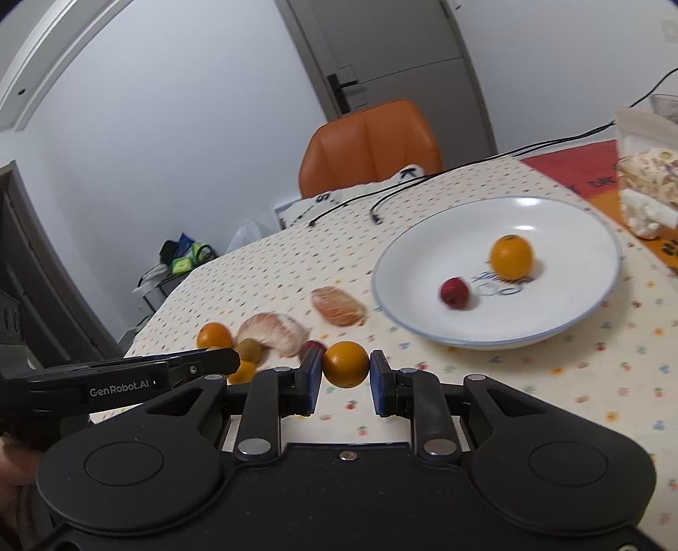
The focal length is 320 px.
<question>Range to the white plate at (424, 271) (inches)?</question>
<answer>11.4 in.</answer>
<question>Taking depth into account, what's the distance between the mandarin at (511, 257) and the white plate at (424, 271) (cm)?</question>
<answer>8.6 cm.</answer>
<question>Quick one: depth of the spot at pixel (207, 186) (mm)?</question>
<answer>1751 mm.</answer>
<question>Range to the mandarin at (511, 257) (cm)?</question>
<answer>22.5 cm.</answer>
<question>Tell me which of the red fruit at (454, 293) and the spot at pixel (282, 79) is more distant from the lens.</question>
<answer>The spot at pixel (282, 79).</answer>
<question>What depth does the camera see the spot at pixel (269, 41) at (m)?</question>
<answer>1.323 m.</answer>
